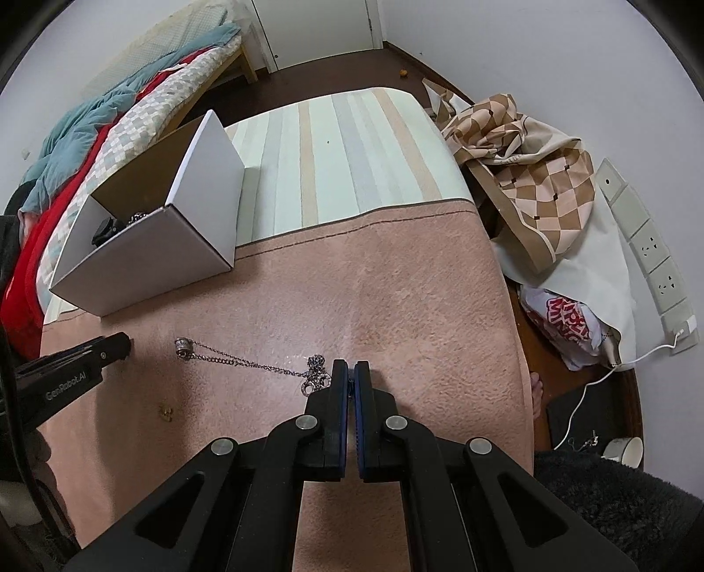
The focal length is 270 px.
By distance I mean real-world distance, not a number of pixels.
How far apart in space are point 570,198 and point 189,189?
0.607m

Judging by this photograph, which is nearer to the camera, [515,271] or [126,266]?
[126,266]

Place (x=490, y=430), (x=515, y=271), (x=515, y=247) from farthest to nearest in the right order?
(x=515, y=271)
(x=515, y=247)
(x=490, y=430)

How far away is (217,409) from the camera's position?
0.134 meters

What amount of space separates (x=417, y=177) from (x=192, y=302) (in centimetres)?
18.2

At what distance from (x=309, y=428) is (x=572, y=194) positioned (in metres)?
0.605

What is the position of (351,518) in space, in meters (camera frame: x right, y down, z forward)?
(0.001, 0.108, 0.101)

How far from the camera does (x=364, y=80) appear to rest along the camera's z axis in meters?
1.159

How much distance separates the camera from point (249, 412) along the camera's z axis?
131 mm

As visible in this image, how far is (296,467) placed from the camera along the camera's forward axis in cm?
6.2

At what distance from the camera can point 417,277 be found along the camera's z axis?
0.483ft

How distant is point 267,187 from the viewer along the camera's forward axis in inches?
7.85

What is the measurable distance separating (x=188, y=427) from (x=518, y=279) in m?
0.618

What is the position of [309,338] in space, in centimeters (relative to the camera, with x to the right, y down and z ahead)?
(-2.2, 2.1, 14.3)

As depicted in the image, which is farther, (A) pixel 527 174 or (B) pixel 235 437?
(A) pixel 527 174

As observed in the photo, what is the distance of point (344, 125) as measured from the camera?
0.217 m

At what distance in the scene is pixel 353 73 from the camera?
1.231 m
